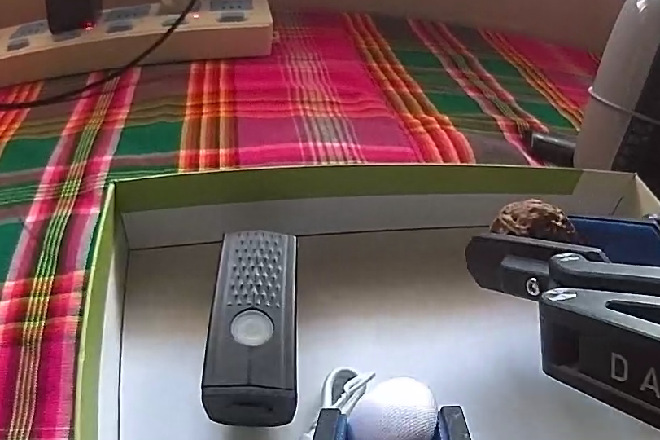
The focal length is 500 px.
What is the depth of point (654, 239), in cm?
14.6
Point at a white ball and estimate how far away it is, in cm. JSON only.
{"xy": [391, 423], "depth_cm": 11.2}
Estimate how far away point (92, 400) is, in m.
0.11
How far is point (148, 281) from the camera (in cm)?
17.4
